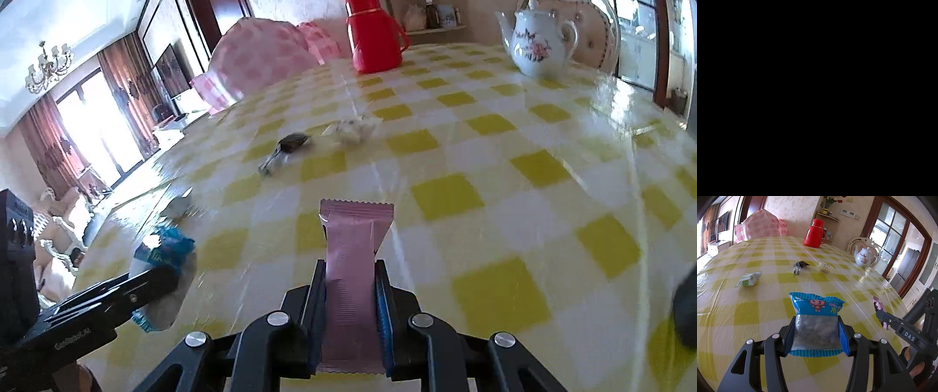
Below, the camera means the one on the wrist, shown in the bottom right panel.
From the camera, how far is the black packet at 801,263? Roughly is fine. About 33 cm.
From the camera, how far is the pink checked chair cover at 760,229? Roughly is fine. About 75 cm.
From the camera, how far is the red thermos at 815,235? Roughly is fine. About 59 cm.
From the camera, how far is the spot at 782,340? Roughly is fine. About 7 cm.
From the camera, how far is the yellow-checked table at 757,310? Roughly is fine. About 16 cm.
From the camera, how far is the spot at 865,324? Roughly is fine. About 21 cm.
